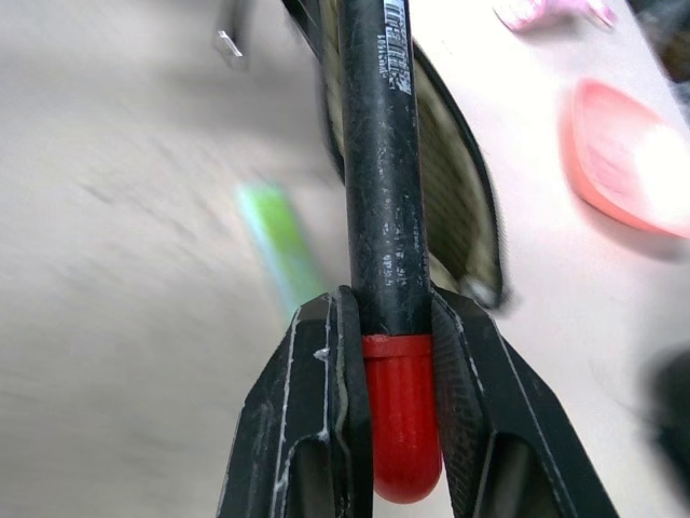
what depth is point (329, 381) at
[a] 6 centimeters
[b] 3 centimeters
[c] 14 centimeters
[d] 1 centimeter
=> a
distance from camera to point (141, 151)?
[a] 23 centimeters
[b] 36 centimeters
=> a
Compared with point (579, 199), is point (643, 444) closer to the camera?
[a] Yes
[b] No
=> a
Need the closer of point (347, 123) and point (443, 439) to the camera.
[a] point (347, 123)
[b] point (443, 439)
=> b
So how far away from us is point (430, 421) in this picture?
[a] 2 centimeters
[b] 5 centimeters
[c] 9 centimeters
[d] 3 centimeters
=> c
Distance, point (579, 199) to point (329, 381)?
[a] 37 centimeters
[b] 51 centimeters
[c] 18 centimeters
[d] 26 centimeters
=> a
